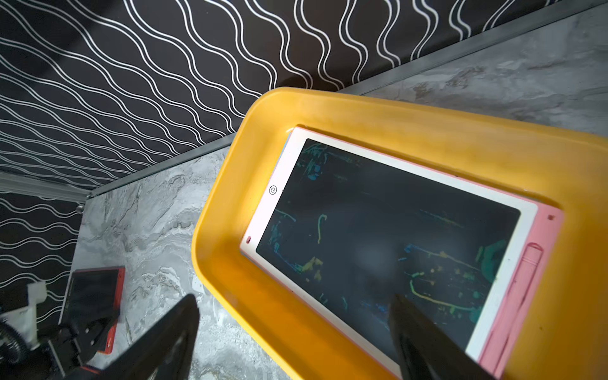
distance left right from fingers to the writing tablet at pixel (378, 237)?
1. 0.09 meters to the right
2. 0.09 meters to the left
1.
How far in the gripper's pointing direction does the writing tablet at pixel (378, 237) lie beyond the fingertips?
1. 0.09 meters
2. 0.12 meters
3. 0.25 meters
4. 0.17 meters
2.
